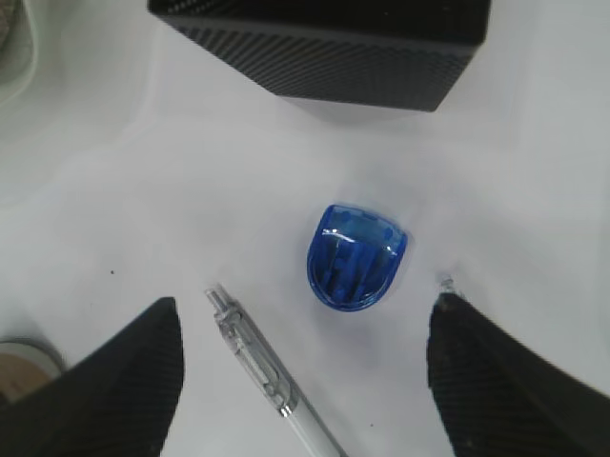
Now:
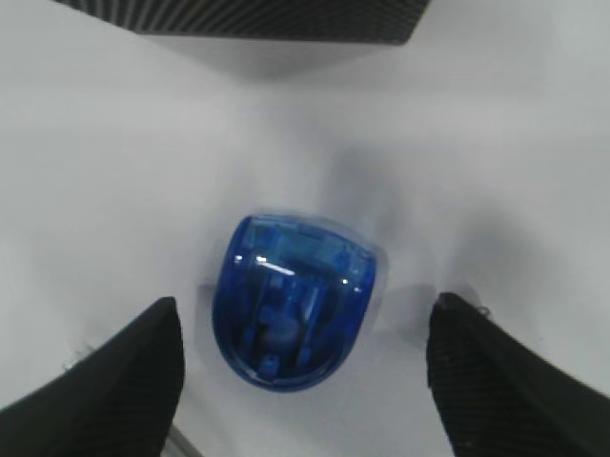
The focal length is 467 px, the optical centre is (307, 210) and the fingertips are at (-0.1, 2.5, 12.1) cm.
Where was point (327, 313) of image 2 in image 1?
[375, 266]
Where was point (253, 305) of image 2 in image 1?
[330, 258]
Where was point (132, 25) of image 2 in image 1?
[272, 89]
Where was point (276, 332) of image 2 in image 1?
[344, 274]
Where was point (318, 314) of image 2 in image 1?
[370, 266]
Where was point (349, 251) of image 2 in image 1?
[392, 229]
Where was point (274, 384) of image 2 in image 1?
[340, 305]
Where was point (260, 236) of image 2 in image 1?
[339, 217]
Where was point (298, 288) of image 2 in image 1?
[359, 250]
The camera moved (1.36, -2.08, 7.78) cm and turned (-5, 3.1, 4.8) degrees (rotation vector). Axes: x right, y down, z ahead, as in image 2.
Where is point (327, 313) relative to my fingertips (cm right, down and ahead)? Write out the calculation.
In image 1: (375, 266)
Lens distortion: small
Corrected for the turn = (375, 266) rotated by (5, -3.1, -4.8) degrees = (352, 220)
Shift in y = 220 - 313 = -93 px
Pixels from centre = 220 - 210 = 10 px
Depth = (focal length * move down - pixels from centre * move ahead) / shift = (467 * (-2.08) - 10 * 7.78) / (-93) = (-971.36 - 77.8) / (-93) = -1049.16 / (-93) = 11.3 cm
Right of the camera = (x - centre x) * depth / focal length = (327 - 307) * 11.3 / 467 = 0.5 cm
Down from the camera = (y - centre y) * depth / focal length = (313 - 210) * 11.3 / 467 = 2.5 cm
Offset = (right, down, depth) - fingertips = (0.5, 2.5, 11.3) - (-0.1, 2.5, 12.1) = (0.6, 0.0, -0.8) cm
Would the fingertips close on that exact spot? yes
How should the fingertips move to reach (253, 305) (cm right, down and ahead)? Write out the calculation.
In image 1: (330, 258)
Lens distortion: small
Corrected for the turn = (330, 258) rotated by (5, -3.1, -4.8) degrees = (307, 216)
Shift in y = 216 - 305 = -89 px
Pixels from centre = 216 - 210 = 6 px
Depth = (focal length * move down - pixels from centre * move ahead) / shift = (467 * (-2.08) - 6 * 7.78) / (-89) = (-971.36 - 46.68) / (-89) = -1018.04 / (-89) = 11.4 cm
Right of the camera = (x - centre x) * depth / focal length = (253 - 307) * 11.4 / 467 = -1.3 cm
Down from the camera = (y - centre y) * depth / focal length = (305 - 210) * 11.4 / 467 = 2.3 cm
Offset = (right, down, depth) - fingertips = (-1.3, 2.3, 11.4) - (-0.1, 2.5, 12.1) = (-1.2, -0.2, -0.7) cm
Would the fingertips close on that exact spot? yes
